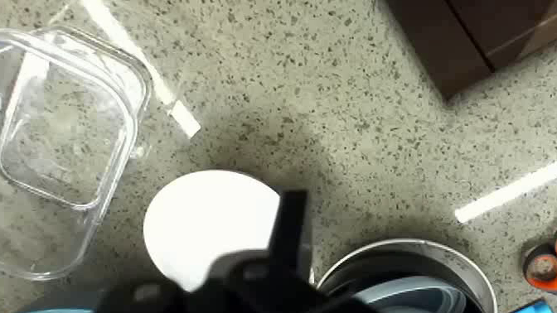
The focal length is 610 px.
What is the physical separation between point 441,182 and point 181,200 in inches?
8.80

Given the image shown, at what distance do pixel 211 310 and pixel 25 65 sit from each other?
466 mm

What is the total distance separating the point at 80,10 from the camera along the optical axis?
50.3 cm

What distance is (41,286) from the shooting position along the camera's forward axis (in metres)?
0.627

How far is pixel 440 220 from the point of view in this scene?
54.4 centimetres

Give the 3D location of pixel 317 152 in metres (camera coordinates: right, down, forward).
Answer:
(0.035, -0.003, 0.530)

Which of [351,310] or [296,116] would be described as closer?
[351,310]

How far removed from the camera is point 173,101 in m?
0.526

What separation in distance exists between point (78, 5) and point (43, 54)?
4.6cm

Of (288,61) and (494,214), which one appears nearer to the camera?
(288,61)

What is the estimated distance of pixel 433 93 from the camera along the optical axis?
493 mm

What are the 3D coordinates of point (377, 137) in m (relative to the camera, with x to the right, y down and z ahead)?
(0.085, -0.017, 0.517)

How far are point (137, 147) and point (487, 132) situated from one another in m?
0.303

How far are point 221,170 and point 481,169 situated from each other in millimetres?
229

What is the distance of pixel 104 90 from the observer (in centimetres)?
53.2

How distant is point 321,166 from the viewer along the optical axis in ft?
1.756

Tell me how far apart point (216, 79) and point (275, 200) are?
11.1cm

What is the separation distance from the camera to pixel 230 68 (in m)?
0.508

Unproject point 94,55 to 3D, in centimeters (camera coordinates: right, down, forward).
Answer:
(-14.5, -8.1, 51.5)

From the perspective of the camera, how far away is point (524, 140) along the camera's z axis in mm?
499

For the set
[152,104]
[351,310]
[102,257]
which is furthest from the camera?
[102,257]

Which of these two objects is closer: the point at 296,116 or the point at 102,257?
the point at 296,116

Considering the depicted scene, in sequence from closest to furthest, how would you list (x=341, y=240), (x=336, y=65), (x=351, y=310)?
(x=351, y=310) < (x=336, y=65) < (x=341, y=240)
